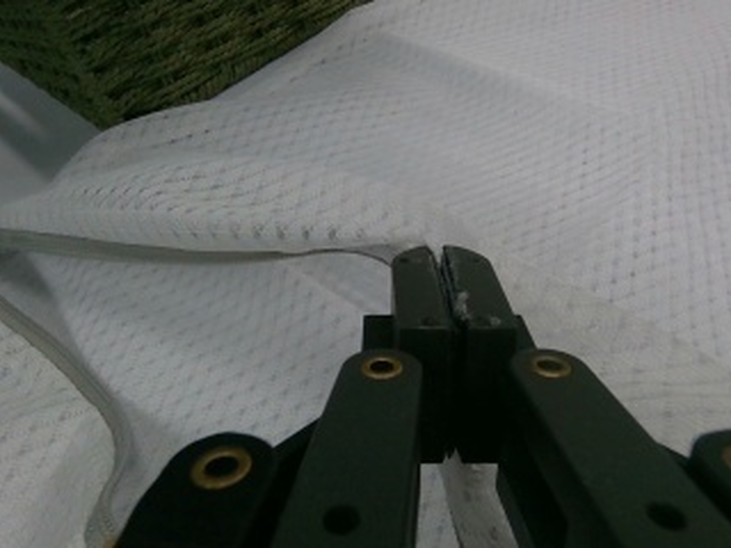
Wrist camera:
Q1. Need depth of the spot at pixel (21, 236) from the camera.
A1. 199 mm.

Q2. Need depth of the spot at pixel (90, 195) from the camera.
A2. 185 mm.

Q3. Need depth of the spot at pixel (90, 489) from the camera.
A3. 124 mm.

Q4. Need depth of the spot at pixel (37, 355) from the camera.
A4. 173 mm.

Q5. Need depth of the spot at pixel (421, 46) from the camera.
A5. 268 mm.

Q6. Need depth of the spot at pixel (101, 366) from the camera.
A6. 166 mm.

